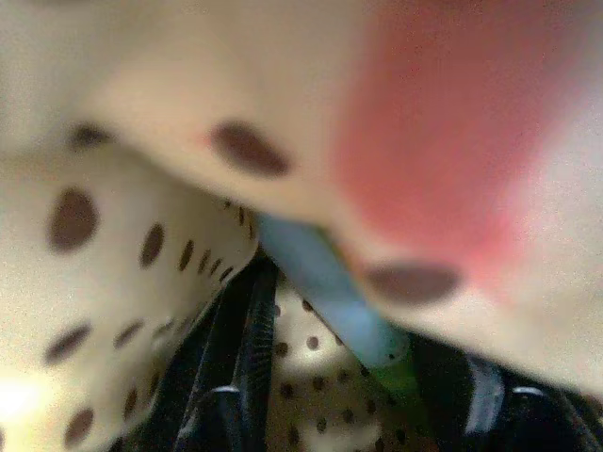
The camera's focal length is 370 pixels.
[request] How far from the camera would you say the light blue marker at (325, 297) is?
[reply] The light blue marker at (325, 297) sits about 8.0 cm away.
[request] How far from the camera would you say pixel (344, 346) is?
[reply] Pixel (344, 346) sits about 8.9 cm away.
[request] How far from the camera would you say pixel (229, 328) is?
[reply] Pixel (229, 328) sits about 6.4 cm away.
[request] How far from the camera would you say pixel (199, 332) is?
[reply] Pixel (199, 332) sits about 6.3 cm away.
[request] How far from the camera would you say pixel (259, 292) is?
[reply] Pixel (259, 292) sits about 7.2 cm away.
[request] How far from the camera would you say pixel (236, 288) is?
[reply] Pixel (236, 288) sits about 7.2 cm away.
